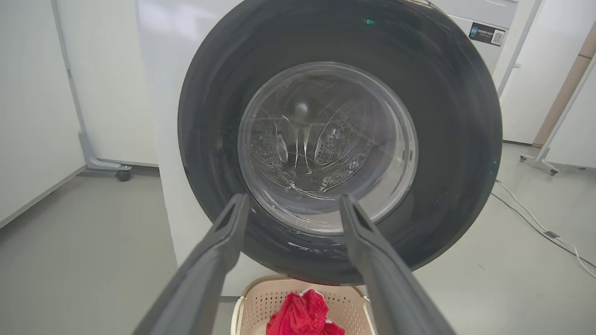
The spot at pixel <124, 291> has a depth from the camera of 22.4in.
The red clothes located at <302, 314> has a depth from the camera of 17.7in.
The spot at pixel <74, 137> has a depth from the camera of 33.5in.
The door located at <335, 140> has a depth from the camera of 17.3in.
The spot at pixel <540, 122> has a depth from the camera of 99.5in.
